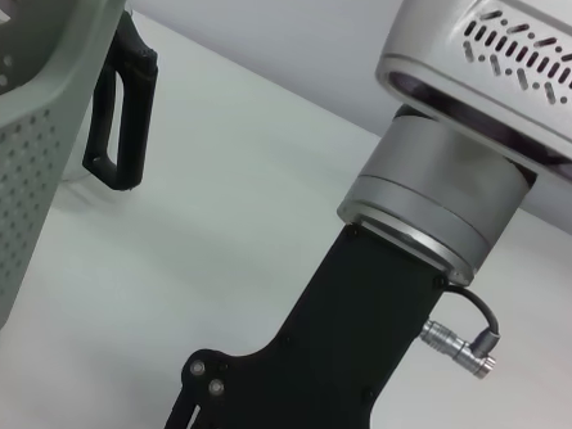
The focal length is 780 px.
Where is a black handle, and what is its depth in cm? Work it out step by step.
Location: (124, 108)
Edges: (109, 186), (136, 28)
Apparent size = √((136 - 109)² + (186 - 28)²) = 160 px
Physical size ≈ 10.1 cm
Distance from the camera = focal length × physical size / apparent size = 780 × 10.1 / 160 = 49.2 cm
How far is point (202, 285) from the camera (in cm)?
48.5
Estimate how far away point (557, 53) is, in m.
0.220
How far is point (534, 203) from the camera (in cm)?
85.3
